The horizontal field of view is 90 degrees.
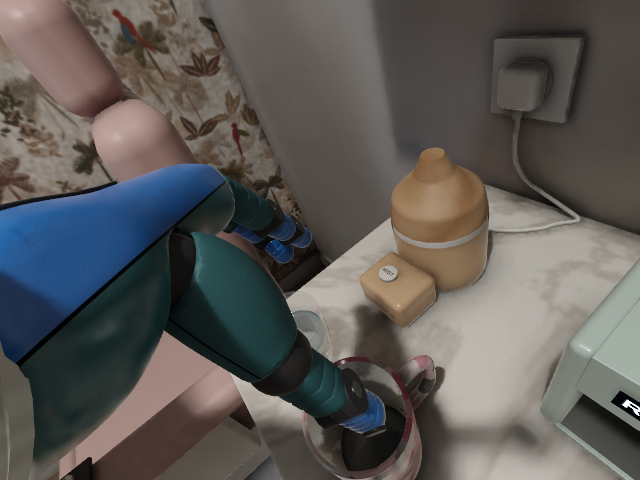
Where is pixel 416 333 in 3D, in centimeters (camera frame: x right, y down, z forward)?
(10.7, 10.4, 35.4)

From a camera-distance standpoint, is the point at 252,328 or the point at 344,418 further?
the point at 344,418

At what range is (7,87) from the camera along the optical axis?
758 mm

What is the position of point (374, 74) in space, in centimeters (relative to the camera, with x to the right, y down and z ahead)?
(9.1, -27.7, 53.6)

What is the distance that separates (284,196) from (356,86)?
2.560 feet

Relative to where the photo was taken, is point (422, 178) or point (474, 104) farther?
point (474, 104)

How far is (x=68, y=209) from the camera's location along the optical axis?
0.063 meters

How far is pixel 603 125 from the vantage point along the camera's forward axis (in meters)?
0.321

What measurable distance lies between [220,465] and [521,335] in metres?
0.636

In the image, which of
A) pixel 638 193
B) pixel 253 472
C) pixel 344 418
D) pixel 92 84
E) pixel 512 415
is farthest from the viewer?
pixel 253 472

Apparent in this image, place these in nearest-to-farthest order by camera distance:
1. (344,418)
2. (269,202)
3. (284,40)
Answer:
(344,418) → (269,202) → (284,40)

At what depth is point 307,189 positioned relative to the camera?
3.826 ft

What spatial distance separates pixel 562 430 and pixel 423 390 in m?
0.105

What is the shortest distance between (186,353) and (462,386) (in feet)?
2.412

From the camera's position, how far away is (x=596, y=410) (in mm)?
252

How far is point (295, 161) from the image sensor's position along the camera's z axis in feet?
3.575

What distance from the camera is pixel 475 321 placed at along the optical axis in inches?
13.51

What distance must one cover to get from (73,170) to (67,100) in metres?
0.598

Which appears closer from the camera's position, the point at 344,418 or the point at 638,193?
the point at 344,418

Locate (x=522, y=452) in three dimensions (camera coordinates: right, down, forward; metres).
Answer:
(0.163, 0.171, 0.257)

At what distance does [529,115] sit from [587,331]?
27.6 cm

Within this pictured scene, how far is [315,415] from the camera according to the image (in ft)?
0.377

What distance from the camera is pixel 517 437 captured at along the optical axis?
0.869 ft
